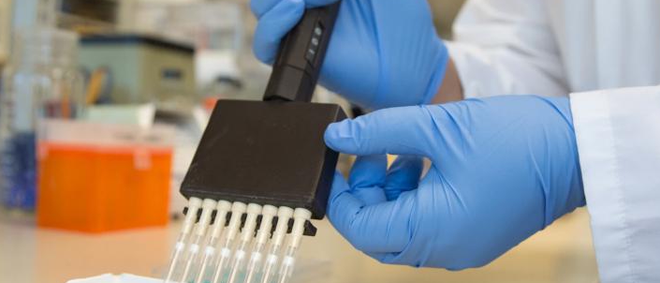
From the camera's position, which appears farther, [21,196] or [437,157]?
[21,196]

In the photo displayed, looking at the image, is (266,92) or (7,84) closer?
(266,92)

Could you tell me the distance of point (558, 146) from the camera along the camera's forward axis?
55cm

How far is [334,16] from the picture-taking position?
697mm

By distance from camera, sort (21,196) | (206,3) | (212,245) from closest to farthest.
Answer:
(212,245), (21,196), (206,3)

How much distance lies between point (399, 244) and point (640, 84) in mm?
461

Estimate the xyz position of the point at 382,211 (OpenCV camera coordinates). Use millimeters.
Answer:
(42, 55, 545)

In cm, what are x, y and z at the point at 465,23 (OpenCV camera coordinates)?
(25, -21, 124)

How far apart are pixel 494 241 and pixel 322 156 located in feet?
0.52

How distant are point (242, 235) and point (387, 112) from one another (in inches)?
5.8

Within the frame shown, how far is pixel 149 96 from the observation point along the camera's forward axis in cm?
150

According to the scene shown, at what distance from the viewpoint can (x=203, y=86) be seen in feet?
5.85

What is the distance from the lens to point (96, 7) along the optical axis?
6329 millimetres

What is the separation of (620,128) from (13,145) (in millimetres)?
949

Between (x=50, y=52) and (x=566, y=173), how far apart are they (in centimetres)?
91

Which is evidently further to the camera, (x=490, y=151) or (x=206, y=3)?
(x=206, y=3)

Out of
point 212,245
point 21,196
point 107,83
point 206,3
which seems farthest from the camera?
point 206,3

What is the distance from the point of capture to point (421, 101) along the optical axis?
867 millimetres

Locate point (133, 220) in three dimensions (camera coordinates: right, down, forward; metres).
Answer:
(-0.28, 0.11, 1.04)

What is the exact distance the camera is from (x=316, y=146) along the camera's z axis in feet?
1.74

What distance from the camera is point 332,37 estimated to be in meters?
0.76

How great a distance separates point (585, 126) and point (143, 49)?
1.11m

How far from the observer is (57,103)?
113 cm
